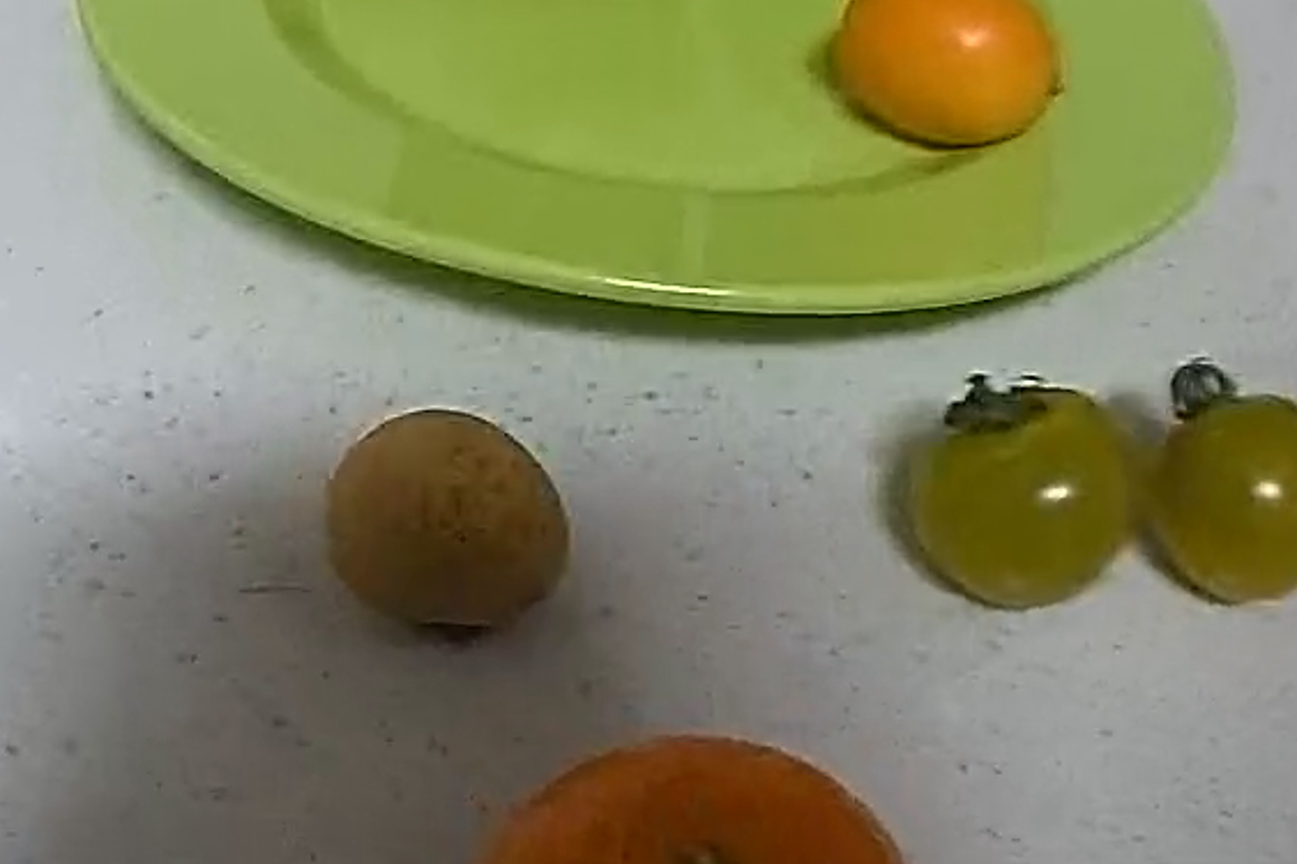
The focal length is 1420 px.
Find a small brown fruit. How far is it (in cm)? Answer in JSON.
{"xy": [450, 528], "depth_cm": 15.9}
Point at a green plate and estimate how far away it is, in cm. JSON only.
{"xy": [643, 144], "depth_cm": 22.9}
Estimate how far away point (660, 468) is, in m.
0.192
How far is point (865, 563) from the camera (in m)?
0.185
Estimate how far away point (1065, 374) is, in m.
0.211
